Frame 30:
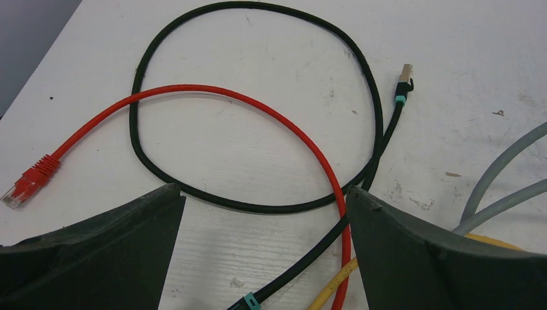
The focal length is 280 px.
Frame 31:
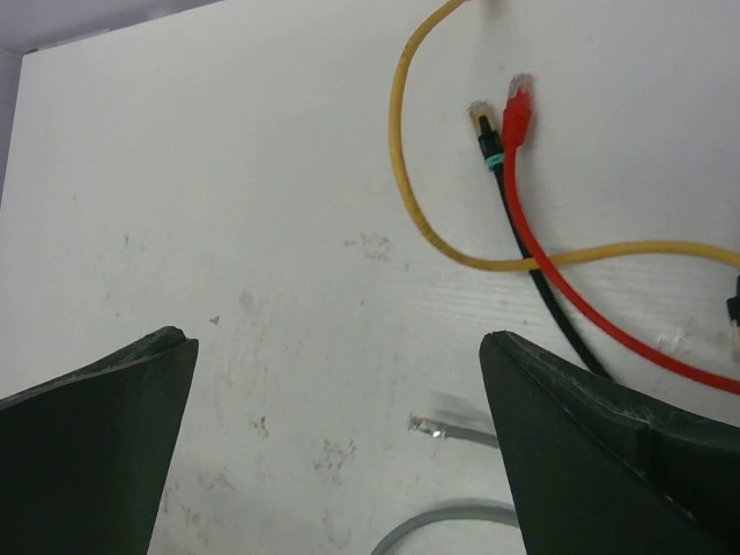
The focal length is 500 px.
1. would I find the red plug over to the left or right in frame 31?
Right
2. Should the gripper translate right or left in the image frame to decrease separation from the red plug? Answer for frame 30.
Left
